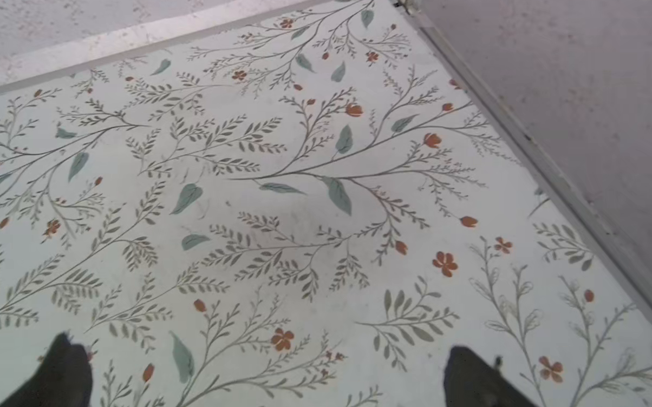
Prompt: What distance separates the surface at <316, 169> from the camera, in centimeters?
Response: 31.9 centimeters

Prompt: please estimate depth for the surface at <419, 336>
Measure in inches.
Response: 10.4 inches

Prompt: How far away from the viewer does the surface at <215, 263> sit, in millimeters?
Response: 277 millimeters

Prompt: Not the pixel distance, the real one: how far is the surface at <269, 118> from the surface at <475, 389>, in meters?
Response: 0.290 meters

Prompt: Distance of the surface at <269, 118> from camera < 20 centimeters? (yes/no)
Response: No

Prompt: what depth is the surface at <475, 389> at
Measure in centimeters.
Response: 9.2 centimeters

